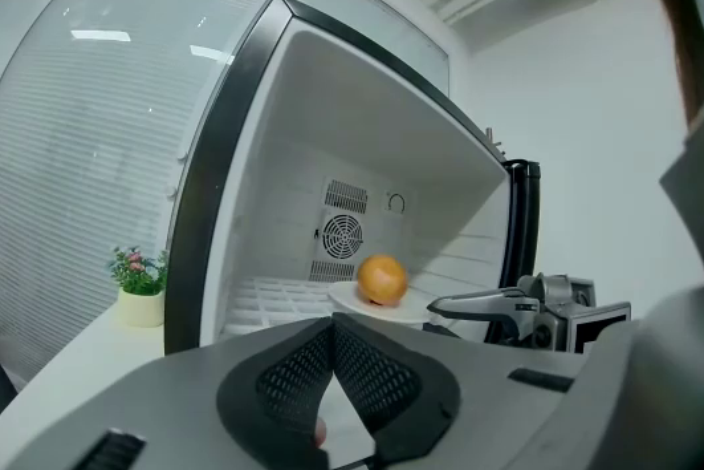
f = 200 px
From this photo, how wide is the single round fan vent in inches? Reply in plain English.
The width of the single round fan vent is 3.1 in.

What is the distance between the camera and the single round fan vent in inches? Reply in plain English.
Along the camera's viewing axis, the single round fan vent is 14.3 in out.

